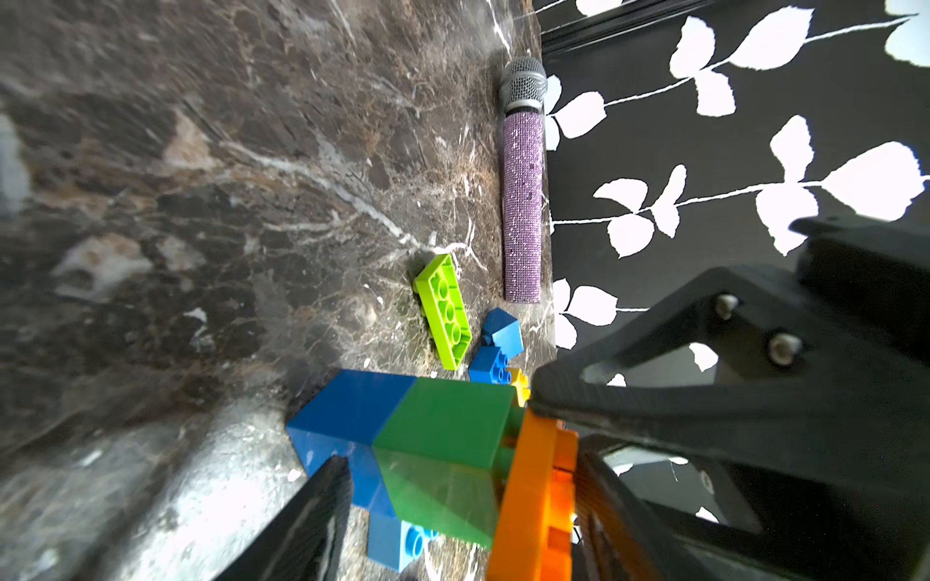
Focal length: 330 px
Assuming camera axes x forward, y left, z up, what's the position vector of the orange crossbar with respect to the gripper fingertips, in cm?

(-3.2, -1.4, 0.1)

